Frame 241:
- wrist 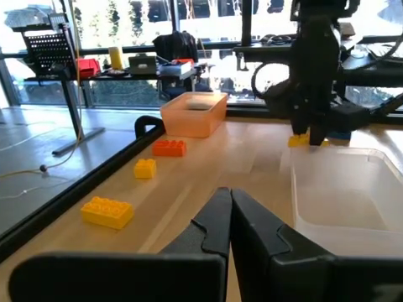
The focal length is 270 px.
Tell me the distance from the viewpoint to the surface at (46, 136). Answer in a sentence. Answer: The camera is 3.15 m from the surface at (46, 136).
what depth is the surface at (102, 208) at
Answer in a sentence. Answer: The camera is 0.37 m from the surface at (102, 208).
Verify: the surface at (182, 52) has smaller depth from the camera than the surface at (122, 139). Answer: Yes.
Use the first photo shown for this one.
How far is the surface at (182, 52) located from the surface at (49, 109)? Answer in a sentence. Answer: I'd say 2.37 m.
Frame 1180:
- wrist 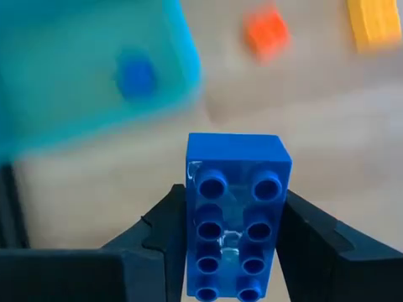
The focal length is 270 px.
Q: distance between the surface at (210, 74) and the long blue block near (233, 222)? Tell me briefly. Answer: About 0.20 m apart.
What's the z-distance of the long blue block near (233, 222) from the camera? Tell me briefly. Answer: 0.09 m from the camera.
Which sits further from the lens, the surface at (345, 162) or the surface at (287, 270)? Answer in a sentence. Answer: My answer is the surface at (345, 162).
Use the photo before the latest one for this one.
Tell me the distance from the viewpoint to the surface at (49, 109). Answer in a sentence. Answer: I'd say 3.72 m.
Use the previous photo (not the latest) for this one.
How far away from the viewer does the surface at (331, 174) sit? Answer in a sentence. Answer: Its depth is about 0.41 m.
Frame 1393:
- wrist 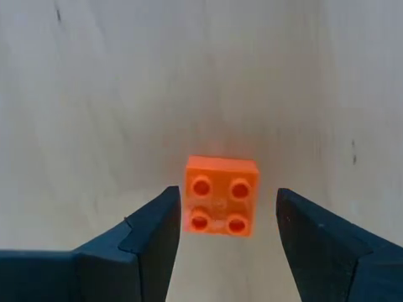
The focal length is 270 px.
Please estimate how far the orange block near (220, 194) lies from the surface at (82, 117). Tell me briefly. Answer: roughly 0.08 m
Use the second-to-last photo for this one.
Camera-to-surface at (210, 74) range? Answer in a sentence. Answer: It's about 0.26 m away.
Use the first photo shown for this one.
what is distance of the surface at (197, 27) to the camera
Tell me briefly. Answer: Somewhere near 2.58 m.
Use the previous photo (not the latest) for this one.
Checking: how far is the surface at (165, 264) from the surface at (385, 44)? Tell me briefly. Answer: Straight line: 0.29 m.
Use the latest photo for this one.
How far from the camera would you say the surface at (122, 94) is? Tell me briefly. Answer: About 0.13 m from the camera.
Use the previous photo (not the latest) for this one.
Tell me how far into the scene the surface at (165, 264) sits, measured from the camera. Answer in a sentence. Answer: The surface at (165, 264) sits about 0.07 m away.
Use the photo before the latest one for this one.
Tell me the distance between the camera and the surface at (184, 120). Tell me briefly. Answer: About 0.26 m from the camera.
